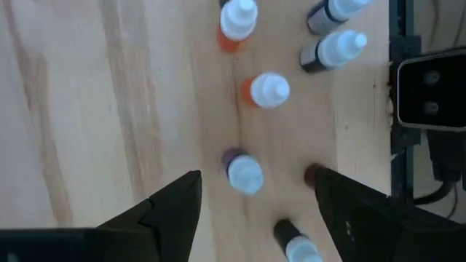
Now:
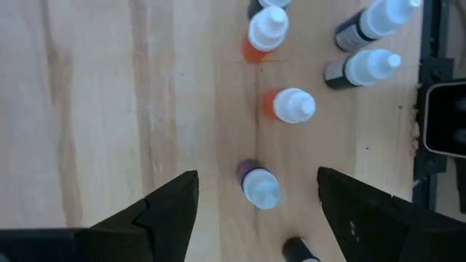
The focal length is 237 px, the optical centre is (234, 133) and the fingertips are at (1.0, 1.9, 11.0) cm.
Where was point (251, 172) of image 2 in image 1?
[235, 159]
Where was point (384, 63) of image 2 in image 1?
[353, 43]
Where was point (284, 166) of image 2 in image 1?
[266, 150]
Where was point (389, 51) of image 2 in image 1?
[356, 31]
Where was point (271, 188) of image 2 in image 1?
[255, 173]
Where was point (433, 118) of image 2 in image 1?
[404, 94]
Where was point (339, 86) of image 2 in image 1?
[315, 70]
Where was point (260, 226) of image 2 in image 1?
[249, 212]
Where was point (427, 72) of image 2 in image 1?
[396, 50]
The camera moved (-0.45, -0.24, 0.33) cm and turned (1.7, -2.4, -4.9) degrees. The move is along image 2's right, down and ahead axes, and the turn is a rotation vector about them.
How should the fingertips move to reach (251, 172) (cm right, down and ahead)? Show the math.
Same point in image 1: (235, 159)
Lens distortion: small
With the camera's turn undone = (235, 159) rotated by (-1.7, 2.4, 4.9) degrees = (242, 167)
Parallax in x = 242 − 251 = -9 px, too small to triangulate
Estimated depth ≈ 12.5 cm
Right of the camera = (x − centre x) × depth / focal length = (251 − 234) × 12.5 / 237 = 0.9 cm
Down from the camera = (y − centre y) × depth / focal length = (172 − 133) × 12.5 / 237 = 2.1 cm
From the fingertips = (right, down, depth) − fingertips = (0.9, 2.1, 12.5) − (1.0, 1.9, 11.0) = (-0.1, 0.2, 1.5) cm
Between the fingers? maybe
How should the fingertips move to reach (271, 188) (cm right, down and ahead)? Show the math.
Same point in image 1: (255, 173)
Lens distortion: small
With the camera's turn undone = (255, 173) rotated by (-1.7, 2.4, 4.9) degrees = (261, 183)
Parallax in x = 261 − 271 = -10 px
Pixels from centre = 261 − 234 = 27 px
Depth = (focal length × move right − pixels from centre × move ahead) / parallax = (237 × (-0.45) − 27 × 0.33) / (-10) = (-106.65 − 8.91) / (-10) = -115.56 / (-10) = 11.6 cm
Right of the camera = (x − centre x) × depth / focal length = (271 − 234) × 11.6 / 237 = 1.8 cm
Down from the camera = (y − centre y) × depth / focal length = (188 − 133) × 11.6 / 237 = 2.7 cm
From the fingertips = (right, down, depth) − fingertips = (1.8, 2.7, 11.6) − (1.0, 1.9, 11.0) = (0.8, 0.8, 0.6) cm
Between the fingers? yes
